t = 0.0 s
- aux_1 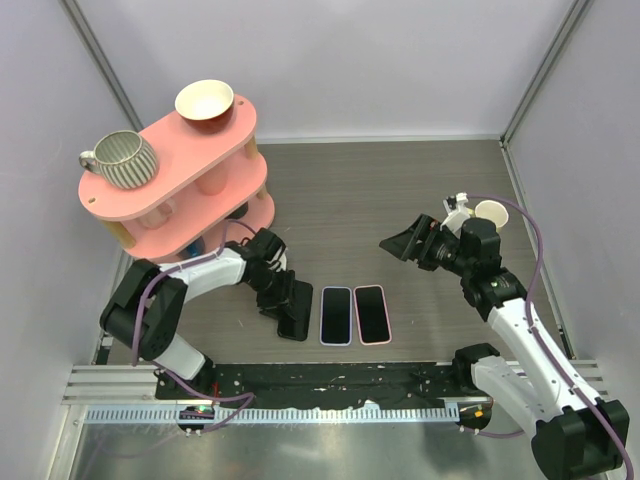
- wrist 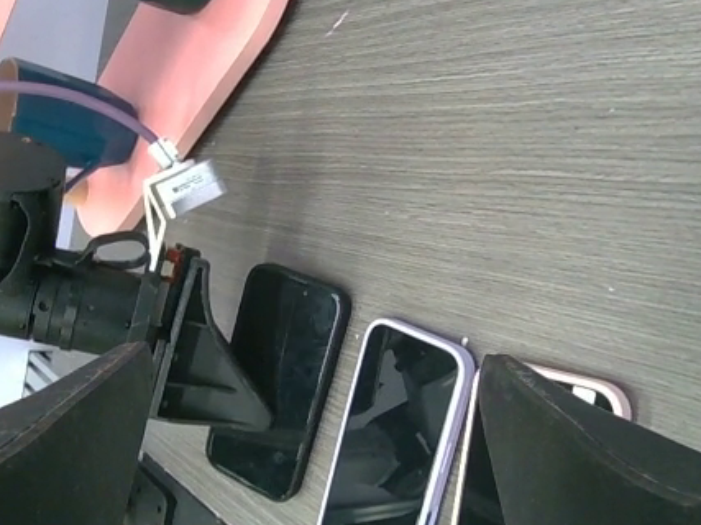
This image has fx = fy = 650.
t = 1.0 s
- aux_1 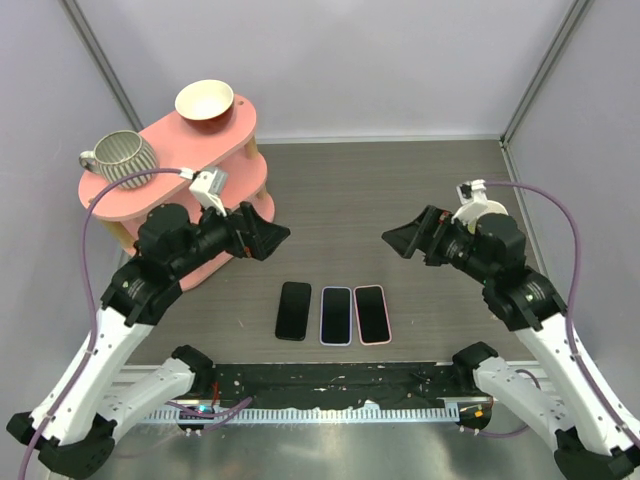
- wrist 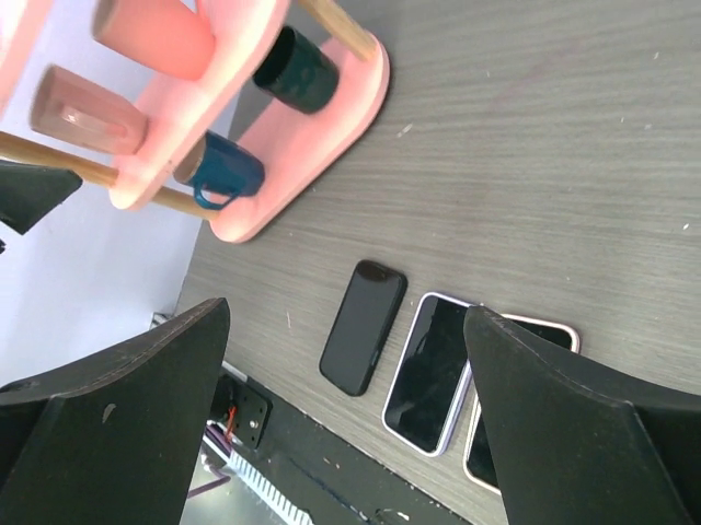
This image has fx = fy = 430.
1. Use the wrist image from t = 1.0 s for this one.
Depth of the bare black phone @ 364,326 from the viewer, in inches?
19.4 inches
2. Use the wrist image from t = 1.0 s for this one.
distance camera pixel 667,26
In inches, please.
14.1 inches
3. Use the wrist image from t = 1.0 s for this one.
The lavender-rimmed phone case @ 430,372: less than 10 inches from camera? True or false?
false
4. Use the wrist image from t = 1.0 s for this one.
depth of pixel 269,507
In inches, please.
21.4 inches
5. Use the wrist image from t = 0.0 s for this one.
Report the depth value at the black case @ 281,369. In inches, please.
16.8 inches
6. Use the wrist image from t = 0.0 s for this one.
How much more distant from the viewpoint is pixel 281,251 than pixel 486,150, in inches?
4.6 inches
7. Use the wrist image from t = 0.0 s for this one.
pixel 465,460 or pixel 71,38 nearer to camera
pixel 465,460
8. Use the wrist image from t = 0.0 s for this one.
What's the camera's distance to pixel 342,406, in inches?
15.8 inches
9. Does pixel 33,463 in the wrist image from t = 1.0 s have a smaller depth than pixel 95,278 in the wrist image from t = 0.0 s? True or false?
true
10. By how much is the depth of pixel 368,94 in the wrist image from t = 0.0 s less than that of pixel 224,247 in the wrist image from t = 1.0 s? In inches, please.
12.8 inches
